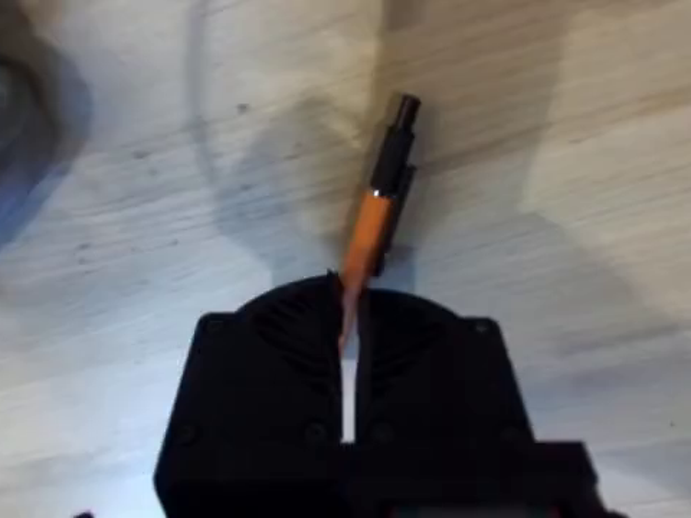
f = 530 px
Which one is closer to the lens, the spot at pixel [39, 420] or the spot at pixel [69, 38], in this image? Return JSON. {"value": "spot at pixel [69, 38]"}
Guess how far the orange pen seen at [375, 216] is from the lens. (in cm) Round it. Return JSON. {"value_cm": 19}
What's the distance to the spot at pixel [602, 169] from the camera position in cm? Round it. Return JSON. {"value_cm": 19}
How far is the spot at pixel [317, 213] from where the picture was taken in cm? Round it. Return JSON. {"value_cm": 21}
